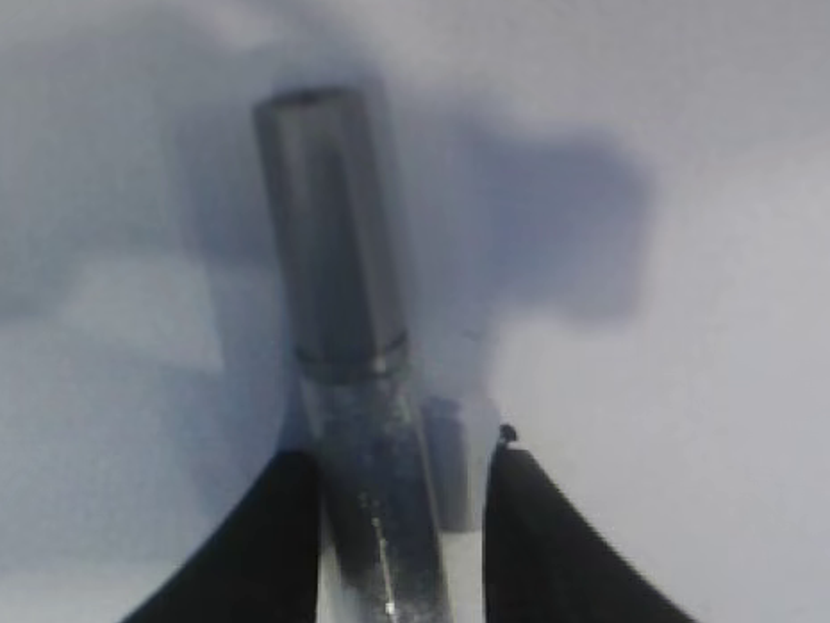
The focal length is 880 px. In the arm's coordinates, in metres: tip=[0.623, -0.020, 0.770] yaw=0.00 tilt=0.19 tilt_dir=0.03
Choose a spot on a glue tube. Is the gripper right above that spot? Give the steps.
Glue tube: pixel (336, 250)
Where the gripper would land: (403, 514)
Offset right in the picture: about -0.009 m
Offset up in the picture: about 0.039 m
Picture right, in the arm's axes = (cos(yaw), sin(yaw)) = (cos(0.00), sin(0.00)) = (1.000, 0.000)
Picture up, in the arm's axes = (-sin(yaw), cos(yaw)) = (0.000, 1.000)
Move = offset right * picture right + offset up * picture up = -0.009 * (1.000, 0.000) + 0.039 * (0.000, 1.000) = (-0.009, 0.039) m
Target = tip + move = (0.623, -0.020) + (-0.009, 0.039) = (0.614, 0.019) m
Length of the move = sqrt((-0.009)^2 + 0.039^2) = 0.040 m
Lined up (within 0.02 m)? 0.040 >= 0.02, so no
